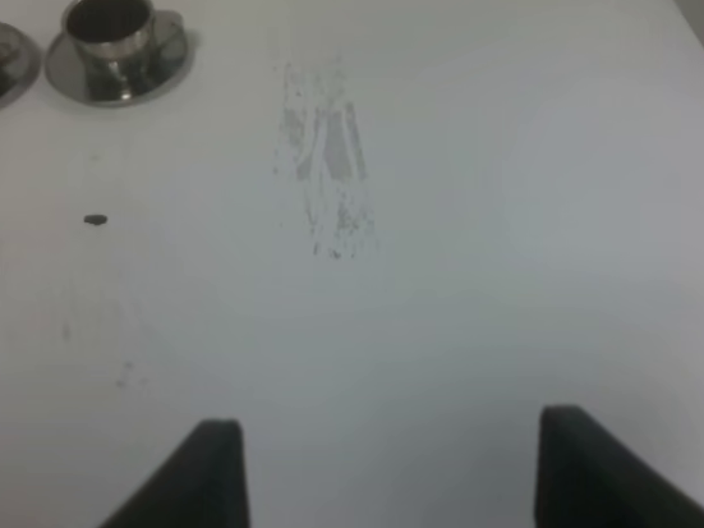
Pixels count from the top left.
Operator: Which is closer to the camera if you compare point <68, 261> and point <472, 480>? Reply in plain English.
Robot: Of point <68, 261> and point <472, 480>, the lower depth value goes to point <472, 480>.
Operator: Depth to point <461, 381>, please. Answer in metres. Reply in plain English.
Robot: The photo places point <461, 381> at a depth of 0.381 m.
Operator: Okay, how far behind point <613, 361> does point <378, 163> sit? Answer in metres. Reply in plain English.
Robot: The offset in depth of point <378, 163> relative to point <613, 361> is 0.080 m.
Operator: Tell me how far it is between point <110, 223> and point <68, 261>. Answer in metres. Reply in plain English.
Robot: The 3D distance between point <110, 223> and point <68, 261> comes to 0.032 m.
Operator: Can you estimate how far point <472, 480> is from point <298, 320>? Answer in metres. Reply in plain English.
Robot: Point <298, 320> and point <472, 480> sit about 0.118 m from each other.
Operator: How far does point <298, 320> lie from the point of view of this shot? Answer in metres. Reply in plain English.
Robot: From the viewpoint of this photo, point <298, 320> is 0.403 m away.
